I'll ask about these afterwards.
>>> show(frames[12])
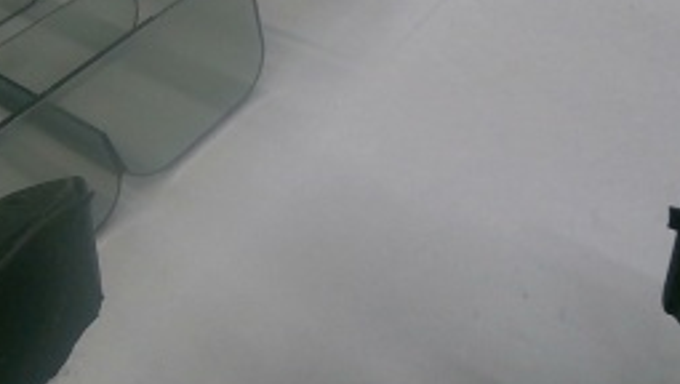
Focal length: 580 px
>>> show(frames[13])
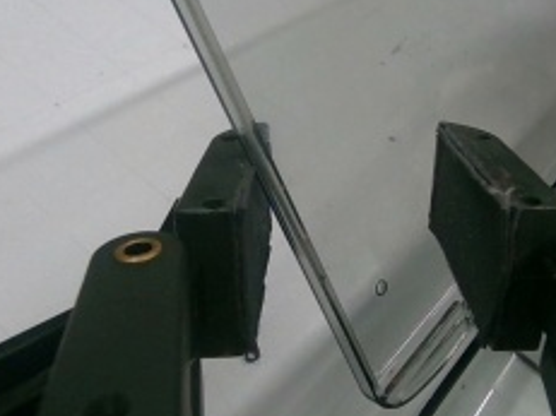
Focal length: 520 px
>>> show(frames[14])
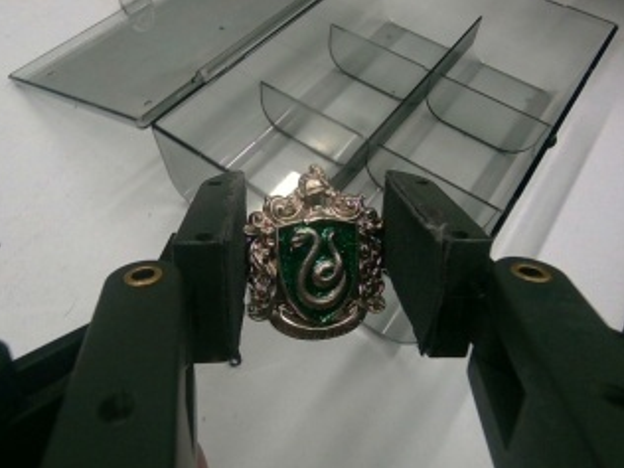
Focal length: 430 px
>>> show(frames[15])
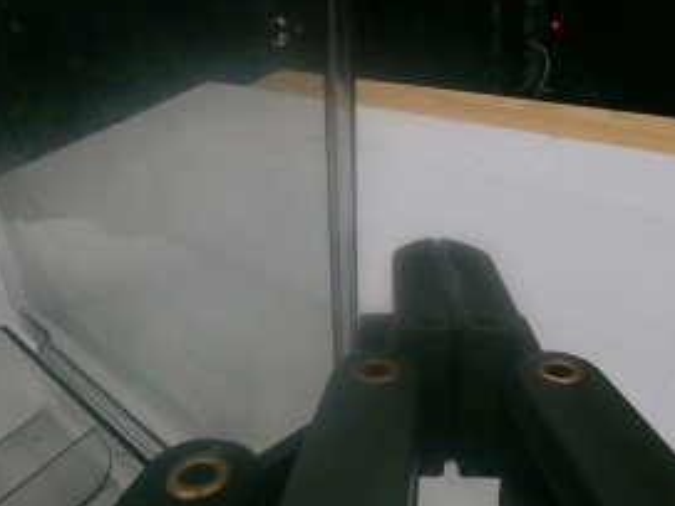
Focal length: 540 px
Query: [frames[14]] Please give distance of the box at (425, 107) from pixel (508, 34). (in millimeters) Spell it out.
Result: sixty-three millimetres
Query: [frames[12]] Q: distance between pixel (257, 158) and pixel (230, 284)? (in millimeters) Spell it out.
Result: forty-two millimetres
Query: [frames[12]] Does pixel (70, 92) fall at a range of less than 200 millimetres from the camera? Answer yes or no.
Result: yes
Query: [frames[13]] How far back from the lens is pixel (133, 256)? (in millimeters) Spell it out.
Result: seventy-six millimetres
